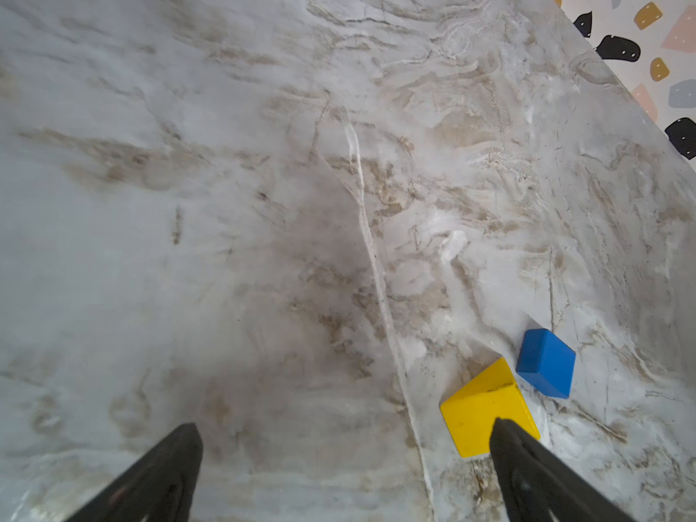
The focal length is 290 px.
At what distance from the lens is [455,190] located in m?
0.211

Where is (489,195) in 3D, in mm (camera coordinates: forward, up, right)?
(223, 45, 107)

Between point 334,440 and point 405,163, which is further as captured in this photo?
point 405,163

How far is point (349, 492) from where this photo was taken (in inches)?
5.26

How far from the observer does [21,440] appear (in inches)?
3.95

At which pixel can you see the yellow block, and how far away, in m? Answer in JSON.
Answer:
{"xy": [485, 407], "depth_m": 0.152}

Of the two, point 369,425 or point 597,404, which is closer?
point 369,425

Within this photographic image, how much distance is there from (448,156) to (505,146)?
6.5cm

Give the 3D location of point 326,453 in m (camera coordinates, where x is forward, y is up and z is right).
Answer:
(0.134, -0.085, -0.010)

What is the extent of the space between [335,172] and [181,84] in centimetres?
8.9

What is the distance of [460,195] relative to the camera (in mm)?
212

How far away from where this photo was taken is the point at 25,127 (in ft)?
0.416

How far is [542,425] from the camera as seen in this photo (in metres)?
0.186

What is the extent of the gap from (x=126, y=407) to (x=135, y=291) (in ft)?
0.142

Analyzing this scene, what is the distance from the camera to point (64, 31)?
0.143 metres

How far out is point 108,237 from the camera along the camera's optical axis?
4.99 inches

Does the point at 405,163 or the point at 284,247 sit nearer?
the point at 284,247

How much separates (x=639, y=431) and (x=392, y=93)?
29.9 cm
